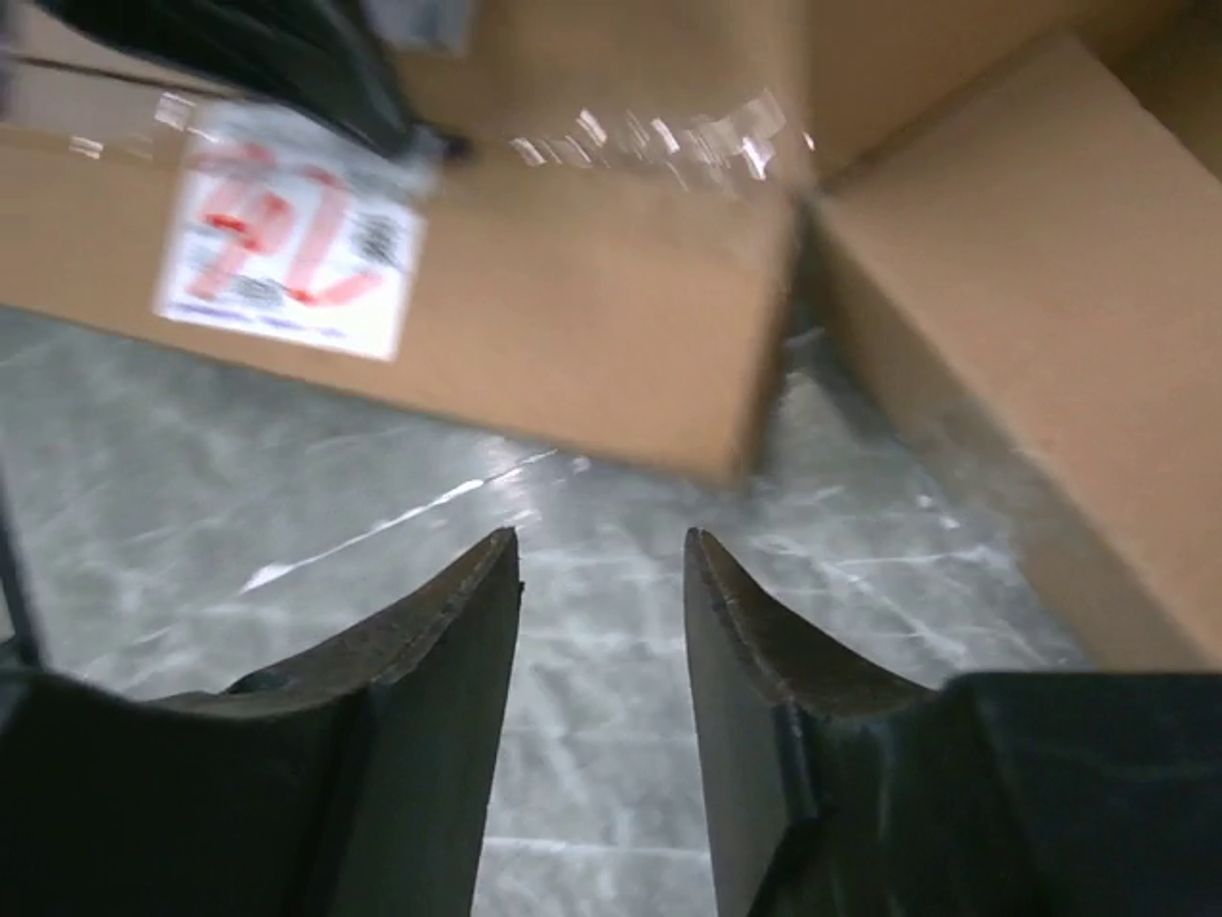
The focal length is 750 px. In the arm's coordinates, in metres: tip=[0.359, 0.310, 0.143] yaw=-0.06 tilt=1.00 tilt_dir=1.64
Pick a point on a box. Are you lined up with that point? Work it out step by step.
Box: pixel (1024, 262)
Where the gripper would land if it went straight down: (683, 545)
Gap right in the picture ≈ 0.087 m
Gap up in the picture ≈ 0.059 m
Picture right, in the arm's axes = (cos(yaw), sin(yaw)) = (cos(-0.06), sin(-0.06)) = (0.998, -0.060)
Picture up, in the arm's axes = (-sin(yaw), cos(yaw)) = (0.060, 0.998)
Move = gap right × picture right + gap up × picture up = 0.087 × (0.998, -0.060) + 0.059 × (0.060, 0.998) = (0.090, 0.054) m
Goal = tip + move = (0.359, 0.310) + (0.090, 0.054) = (0.449, 0.364) m
Distance to move = √(0.090² + 0.054²) = 0.105 m
Lined up (within 0.02 m)? 0.105 ≥ 0.02, so no
